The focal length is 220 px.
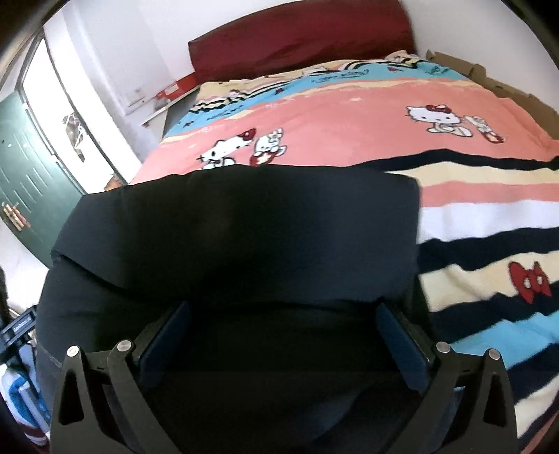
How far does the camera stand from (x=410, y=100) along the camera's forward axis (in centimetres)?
42.6

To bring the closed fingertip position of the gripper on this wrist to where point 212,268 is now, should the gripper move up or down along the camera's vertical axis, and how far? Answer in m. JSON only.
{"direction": "up", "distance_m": 0.021}

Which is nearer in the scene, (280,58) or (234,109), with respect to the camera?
(234,109)

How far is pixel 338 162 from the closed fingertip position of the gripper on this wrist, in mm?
277

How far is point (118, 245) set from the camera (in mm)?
112

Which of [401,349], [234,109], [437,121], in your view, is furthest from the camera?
[234,109]

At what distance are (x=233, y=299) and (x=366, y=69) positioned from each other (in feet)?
3.477

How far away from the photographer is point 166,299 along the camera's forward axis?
11.2 centimetres

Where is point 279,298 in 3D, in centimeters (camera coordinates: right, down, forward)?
(-0.2, 3.0, 10.8)

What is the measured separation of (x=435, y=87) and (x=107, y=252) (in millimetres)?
880

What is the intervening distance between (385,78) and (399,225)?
0.836m

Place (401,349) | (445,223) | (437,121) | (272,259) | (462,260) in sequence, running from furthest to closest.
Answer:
(437,121) > (445,223) > (462,260) > (272,259) > (401,349)

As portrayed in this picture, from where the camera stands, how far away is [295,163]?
1.225 ft

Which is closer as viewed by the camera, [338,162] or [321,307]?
[321,307]

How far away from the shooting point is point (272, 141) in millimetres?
454

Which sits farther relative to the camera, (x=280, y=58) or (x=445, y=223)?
(x=280, y=58)

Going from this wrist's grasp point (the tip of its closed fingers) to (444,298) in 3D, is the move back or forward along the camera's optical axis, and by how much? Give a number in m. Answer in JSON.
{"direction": "forward", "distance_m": 0.024}

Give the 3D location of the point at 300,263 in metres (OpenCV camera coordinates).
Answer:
(0.008, 0.012, 0.104)

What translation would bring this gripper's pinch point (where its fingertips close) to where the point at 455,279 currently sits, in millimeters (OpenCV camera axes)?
(162, 2, 27)

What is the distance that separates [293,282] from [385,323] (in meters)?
0.051

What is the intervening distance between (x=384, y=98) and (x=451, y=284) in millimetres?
556

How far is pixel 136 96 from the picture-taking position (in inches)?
34.58

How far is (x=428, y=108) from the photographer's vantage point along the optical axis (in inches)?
14.69

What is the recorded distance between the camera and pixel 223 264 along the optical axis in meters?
0.107

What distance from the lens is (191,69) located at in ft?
3.500

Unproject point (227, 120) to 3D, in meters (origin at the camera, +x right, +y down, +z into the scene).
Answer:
(-0.204, -0.427, 0.678)

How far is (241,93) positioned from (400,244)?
47.46 inches
